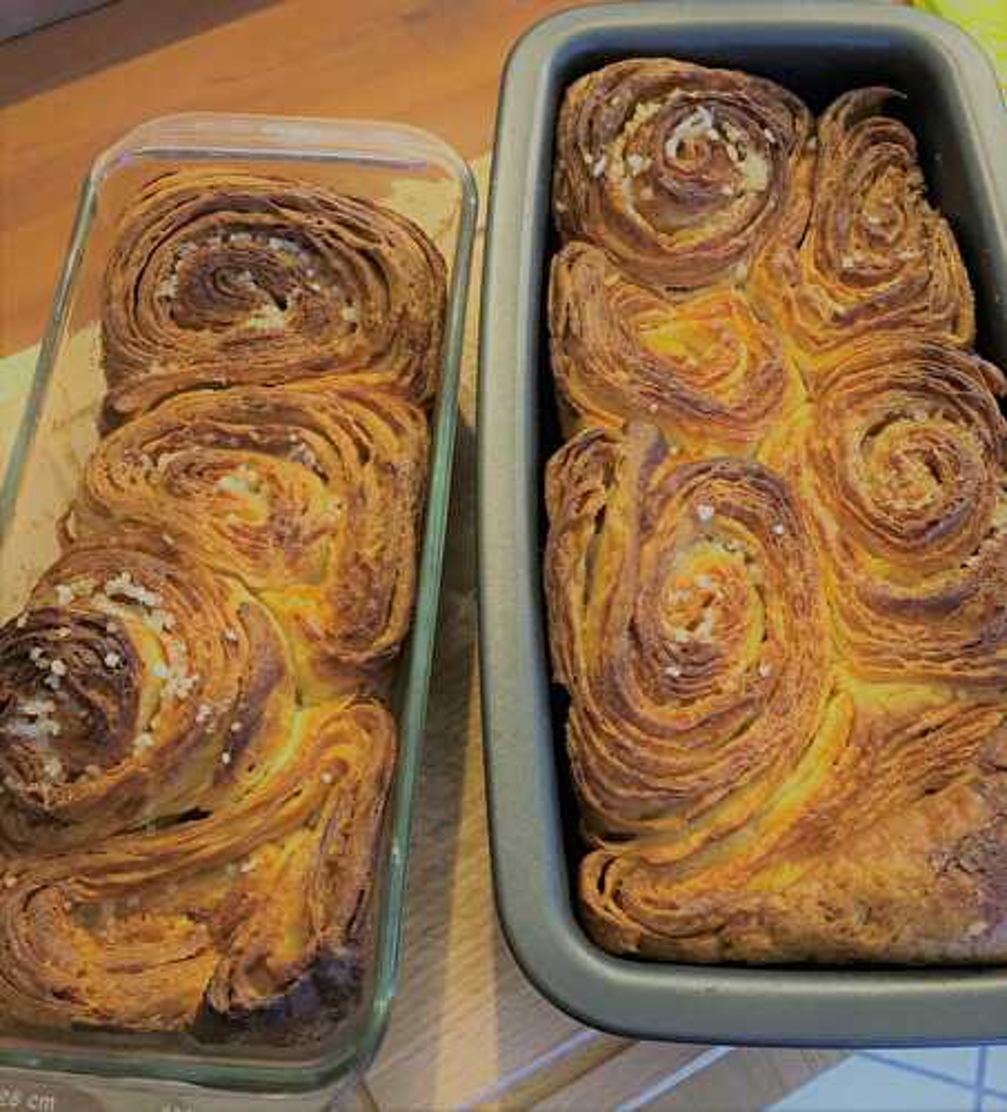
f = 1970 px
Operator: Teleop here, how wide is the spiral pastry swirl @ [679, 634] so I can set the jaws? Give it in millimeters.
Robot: 70
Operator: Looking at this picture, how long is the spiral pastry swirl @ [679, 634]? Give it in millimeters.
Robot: 105
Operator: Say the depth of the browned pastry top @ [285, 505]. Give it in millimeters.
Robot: 540
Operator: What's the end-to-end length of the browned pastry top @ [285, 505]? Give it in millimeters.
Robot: 90
